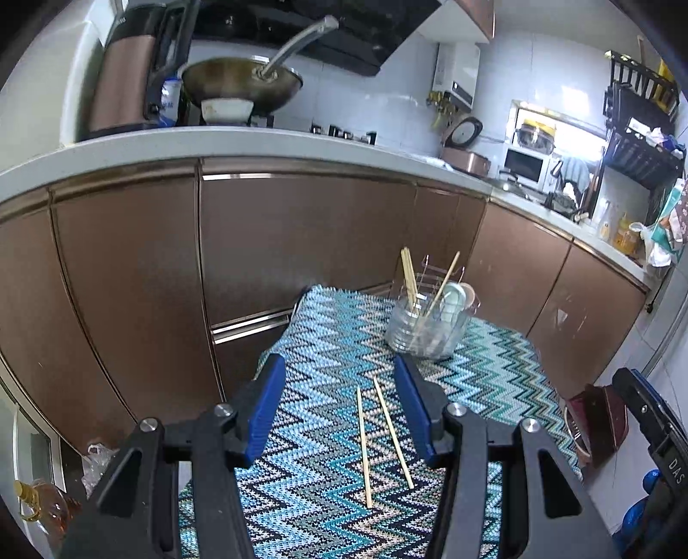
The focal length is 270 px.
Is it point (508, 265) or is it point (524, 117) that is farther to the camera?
point (524, 117)

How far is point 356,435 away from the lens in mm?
316

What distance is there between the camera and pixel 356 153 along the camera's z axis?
0.491 metres

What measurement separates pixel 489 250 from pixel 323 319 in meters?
0.956

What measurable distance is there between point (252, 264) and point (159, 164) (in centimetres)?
26.0

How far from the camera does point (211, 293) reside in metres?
0.459

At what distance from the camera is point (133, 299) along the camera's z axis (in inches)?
13.89

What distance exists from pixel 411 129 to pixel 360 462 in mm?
1554

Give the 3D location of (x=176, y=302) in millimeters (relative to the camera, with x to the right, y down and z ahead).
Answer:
(-298, 23, 415)

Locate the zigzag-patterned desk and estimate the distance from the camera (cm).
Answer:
(494,387), 41.8 cm

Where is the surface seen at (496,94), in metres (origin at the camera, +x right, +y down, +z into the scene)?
(1.057, -1.317, 1.183)

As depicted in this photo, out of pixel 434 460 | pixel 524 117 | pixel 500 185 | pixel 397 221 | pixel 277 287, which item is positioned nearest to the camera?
pixel 434 460

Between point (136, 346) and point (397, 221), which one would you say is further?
point (397, 221)

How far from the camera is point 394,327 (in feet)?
1.522

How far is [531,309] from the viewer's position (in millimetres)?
969

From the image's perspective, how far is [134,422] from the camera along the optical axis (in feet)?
1.455

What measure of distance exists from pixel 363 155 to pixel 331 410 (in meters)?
0.483

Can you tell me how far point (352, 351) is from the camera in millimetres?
461
